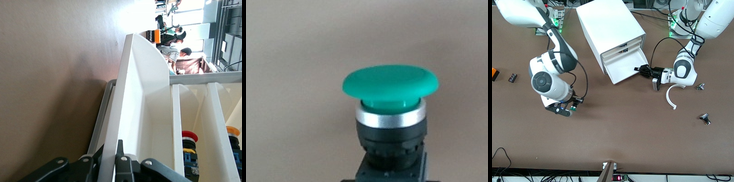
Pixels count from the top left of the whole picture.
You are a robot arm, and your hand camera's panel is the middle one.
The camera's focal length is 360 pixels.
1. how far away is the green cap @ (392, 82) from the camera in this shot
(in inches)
5.5 in
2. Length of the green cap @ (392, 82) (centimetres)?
3.7 cm
